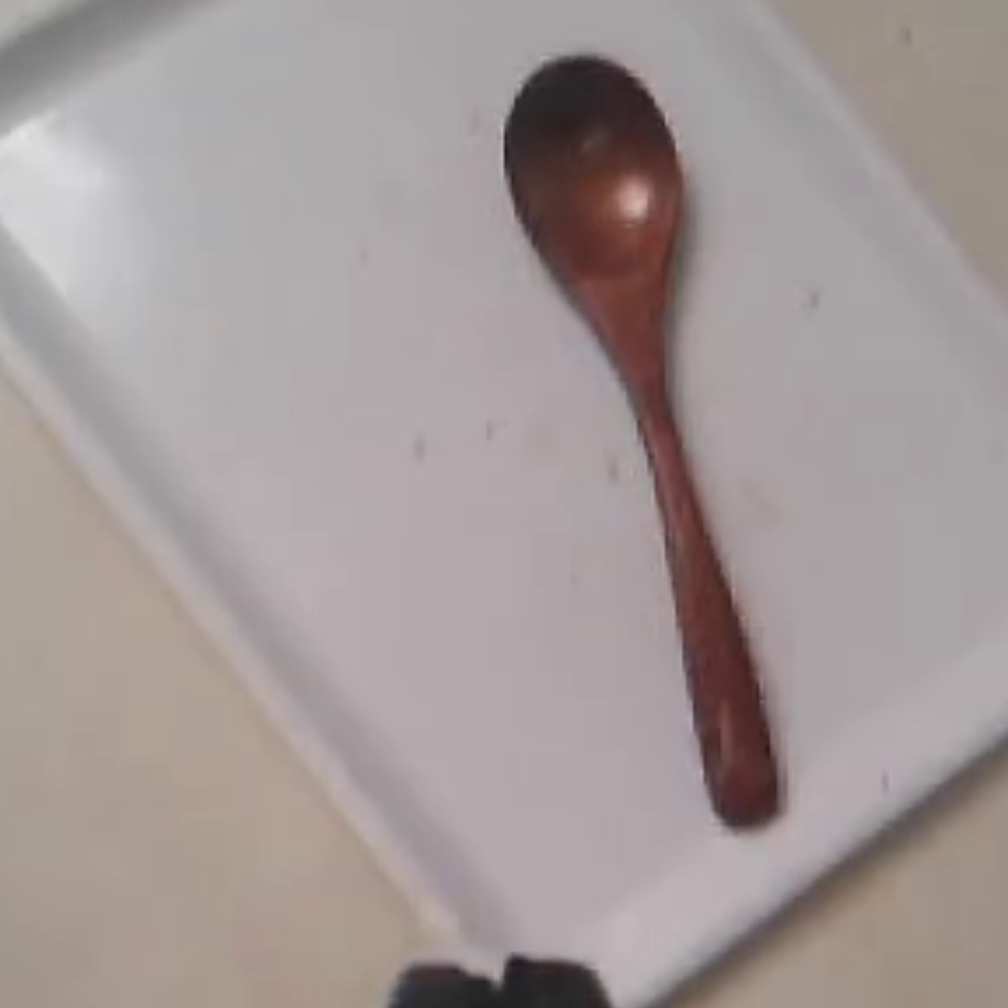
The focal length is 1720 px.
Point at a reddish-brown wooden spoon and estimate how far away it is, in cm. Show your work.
Pixel: (652, 425)
Edge pixels: (565, 56), (757, 827)
Apparent span = sqrt((757 - 565)^2 + (827 - 56)^2) = 795 px
True span ≈ 17.7 cm
Depth = focal length * true span / apparent span = 1720 * 17.7 / 795 = 38.3 cm
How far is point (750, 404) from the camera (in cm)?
39.2
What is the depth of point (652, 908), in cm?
36.9
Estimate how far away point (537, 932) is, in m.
0.365
